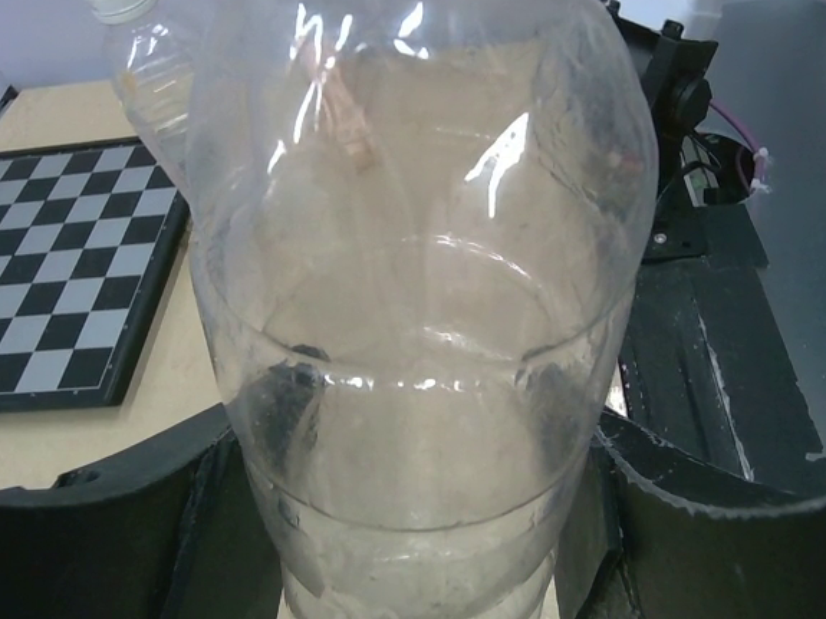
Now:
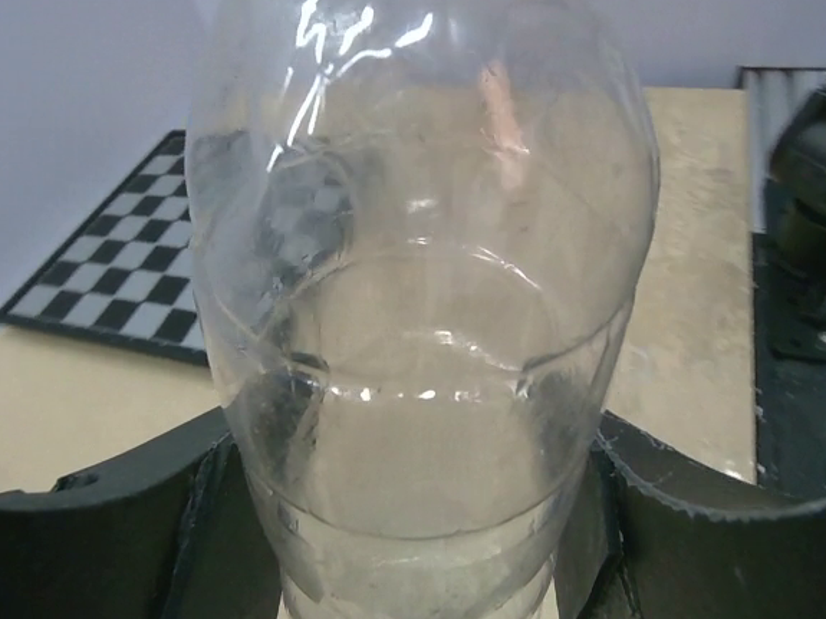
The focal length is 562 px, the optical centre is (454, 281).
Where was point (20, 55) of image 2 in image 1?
out of view
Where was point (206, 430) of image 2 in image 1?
on the gripper
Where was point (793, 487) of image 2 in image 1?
[653, 377]
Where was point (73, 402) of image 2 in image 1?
out of view
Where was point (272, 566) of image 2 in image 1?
on the gripper
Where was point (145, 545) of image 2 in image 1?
on the gripper
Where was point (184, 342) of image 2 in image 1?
[17, 389]
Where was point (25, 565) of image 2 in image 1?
on the gripper
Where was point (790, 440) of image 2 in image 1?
[644, 336]
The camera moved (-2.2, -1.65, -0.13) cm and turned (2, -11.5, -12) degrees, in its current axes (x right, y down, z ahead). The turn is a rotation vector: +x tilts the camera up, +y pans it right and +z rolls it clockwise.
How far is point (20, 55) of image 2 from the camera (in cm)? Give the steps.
Match in image 1: out of view, so can't triangulate
Estimated depth ≈ 58.8 cm
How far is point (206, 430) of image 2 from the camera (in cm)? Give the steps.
Match in image 1: it moves with the camera, so can't triangulate
Estimated depth ≈ 9.4 cm
